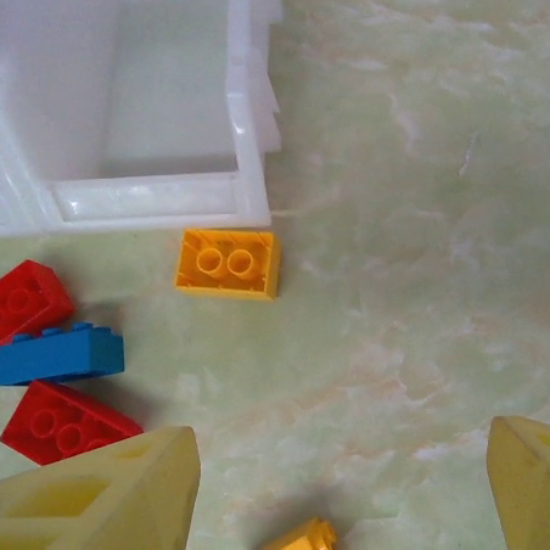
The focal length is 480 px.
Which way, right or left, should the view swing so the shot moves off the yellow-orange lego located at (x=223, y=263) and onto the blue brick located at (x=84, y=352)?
left
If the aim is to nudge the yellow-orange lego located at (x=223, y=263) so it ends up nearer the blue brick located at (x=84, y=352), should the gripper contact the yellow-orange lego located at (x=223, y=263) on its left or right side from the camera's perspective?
right
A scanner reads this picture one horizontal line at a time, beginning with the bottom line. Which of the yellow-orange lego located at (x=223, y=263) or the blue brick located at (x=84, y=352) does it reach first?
the blue brick
